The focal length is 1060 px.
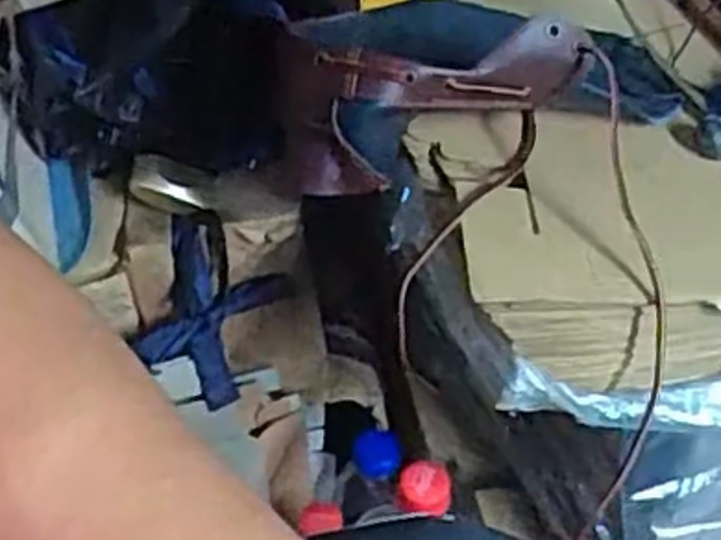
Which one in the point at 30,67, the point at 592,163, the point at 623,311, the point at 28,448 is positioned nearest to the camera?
the point at 28,448

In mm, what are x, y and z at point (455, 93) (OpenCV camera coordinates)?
(48, -90, 533)

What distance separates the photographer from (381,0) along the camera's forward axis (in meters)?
0.632

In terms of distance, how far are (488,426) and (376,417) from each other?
9.0 centimetres

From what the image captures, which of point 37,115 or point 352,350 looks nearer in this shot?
point 37,115

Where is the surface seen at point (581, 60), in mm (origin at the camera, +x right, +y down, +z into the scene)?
(114, -108, 535)

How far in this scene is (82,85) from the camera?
0.640 metres

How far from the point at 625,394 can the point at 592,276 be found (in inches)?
2.38

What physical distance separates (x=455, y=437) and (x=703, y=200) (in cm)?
25.8

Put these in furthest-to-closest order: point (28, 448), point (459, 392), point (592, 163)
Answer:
point (459, 392) → point (592, 163) → point (28, 448)

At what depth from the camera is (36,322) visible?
0.932ft

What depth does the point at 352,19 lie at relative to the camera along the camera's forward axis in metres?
0.624

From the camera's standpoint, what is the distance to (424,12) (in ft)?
2.075

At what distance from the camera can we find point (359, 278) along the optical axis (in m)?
0.778

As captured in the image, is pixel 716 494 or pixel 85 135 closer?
pixel 716 494

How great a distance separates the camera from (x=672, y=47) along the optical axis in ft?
2.155

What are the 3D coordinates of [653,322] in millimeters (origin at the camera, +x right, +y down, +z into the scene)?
(142, 26, 507)

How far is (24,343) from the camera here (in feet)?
0.914

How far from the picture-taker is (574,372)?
0.506m

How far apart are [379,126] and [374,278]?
0.220m

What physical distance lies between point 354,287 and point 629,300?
310mm

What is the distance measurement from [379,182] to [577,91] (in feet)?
0.407

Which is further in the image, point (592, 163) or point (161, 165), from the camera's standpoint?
point (161, 165)
